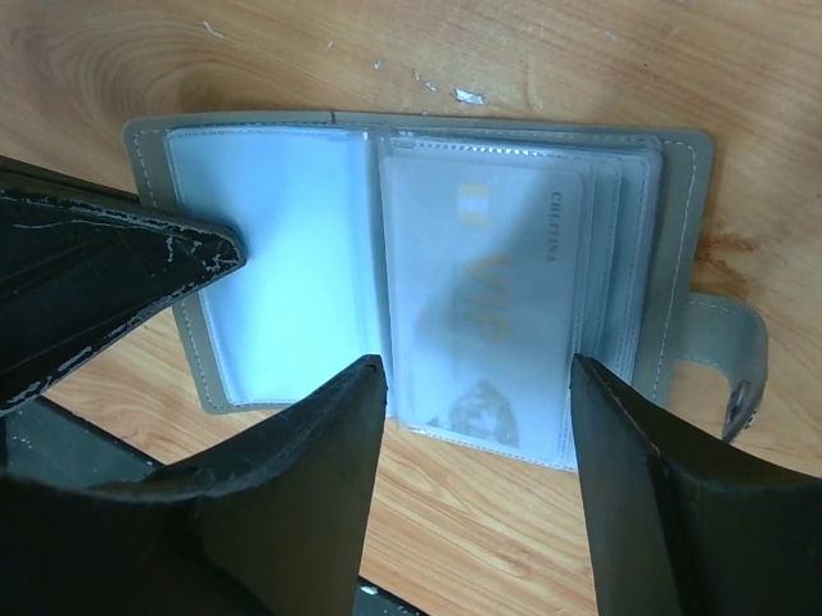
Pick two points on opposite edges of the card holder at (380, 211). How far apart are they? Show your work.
Real size ≈ 9.6 cm
Edges: (434, 436), (452, 118)
Size in the image = sqrt((452 - 434)^2 + (436 - 118)^2) = 319 px
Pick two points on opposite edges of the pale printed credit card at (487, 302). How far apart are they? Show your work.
Real size ≈ 5.2 cm
Edges: (390, 295), (573, 310)
Size in the image = sqrt((573 - 390)^2 + (310 - 295)^2) = 184 px
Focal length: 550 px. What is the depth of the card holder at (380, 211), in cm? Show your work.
Depth = focal length * real size / size in the image = 550 * 9.6 / 319 = 16.6 cm
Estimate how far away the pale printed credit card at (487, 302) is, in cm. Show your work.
Depth = focal length * real size / size in the image = 550 * 5.2 / 184 = 15.5 cm
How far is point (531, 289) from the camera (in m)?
0.146
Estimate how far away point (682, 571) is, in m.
0.066
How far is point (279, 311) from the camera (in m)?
0.180
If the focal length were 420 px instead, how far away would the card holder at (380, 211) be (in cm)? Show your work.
Depth = focal length * real size / size in the image = 420 * 9.6 / 319 = 12.6 cm
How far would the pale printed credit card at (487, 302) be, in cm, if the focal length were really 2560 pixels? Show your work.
Depth = focal length * real size / size in the image = 2560 * 5.2 / 184 = 72.3 cm
